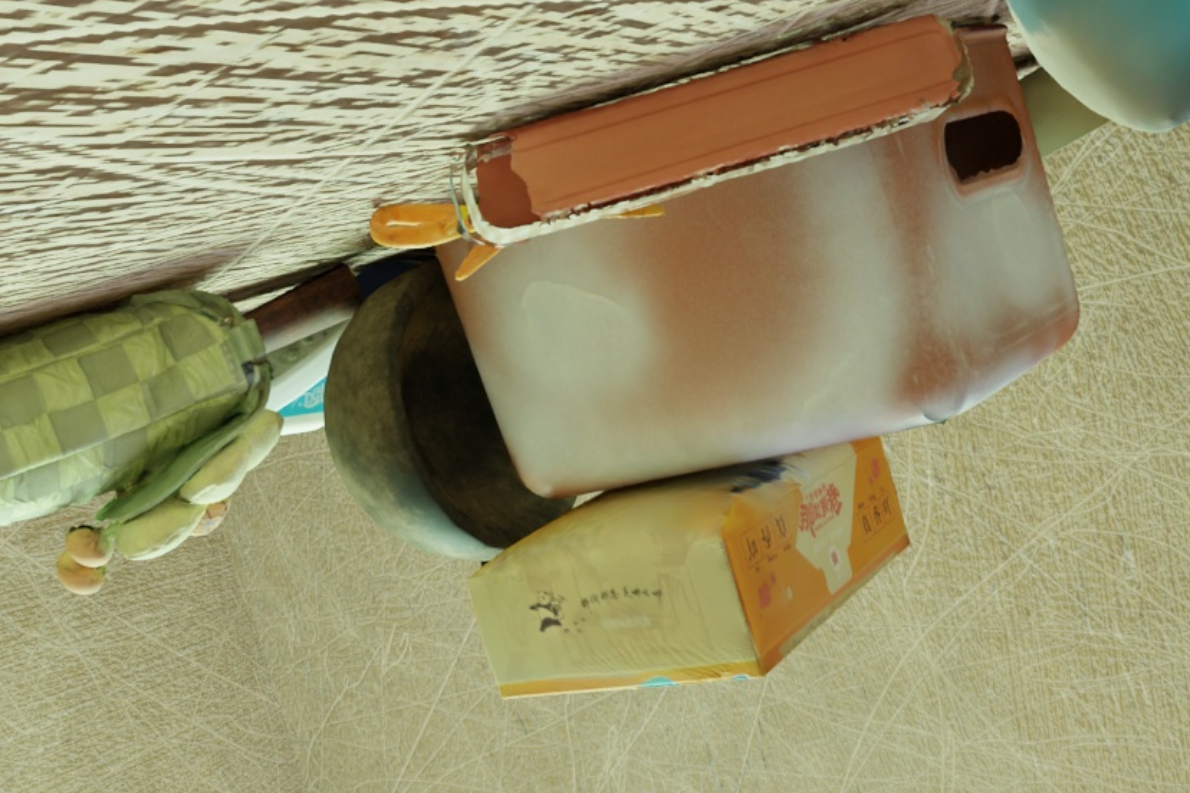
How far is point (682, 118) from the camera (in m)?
0.429
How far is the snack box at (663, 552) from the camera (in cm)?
66.2
